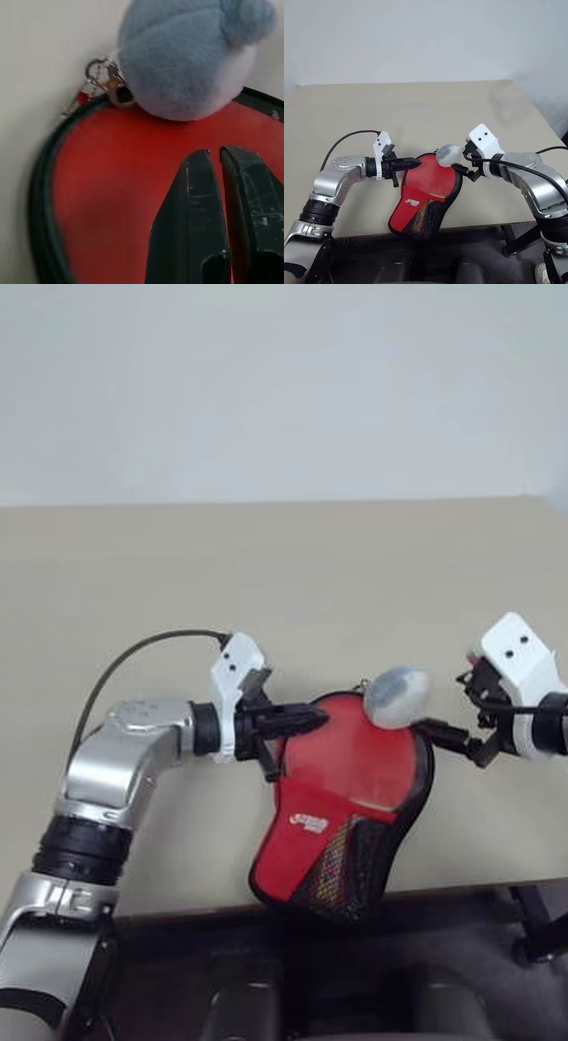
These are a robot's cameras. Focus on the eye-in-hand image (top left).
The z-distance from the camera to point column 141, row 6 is 16.3 centimetres.
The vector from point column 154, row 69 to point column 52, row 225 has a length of 8.3 centimetres.
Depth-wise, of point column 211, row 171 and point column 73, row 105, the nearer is point column 211, row 171.
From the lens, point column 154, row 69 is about 16.5 centimetres away.
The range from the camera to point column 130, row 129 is 18.5 centimetres.
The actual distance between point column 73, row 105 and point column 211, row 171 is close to 14.7 centimetres.
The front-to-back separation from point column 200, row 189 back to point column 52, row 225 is 7.7 centimetres.
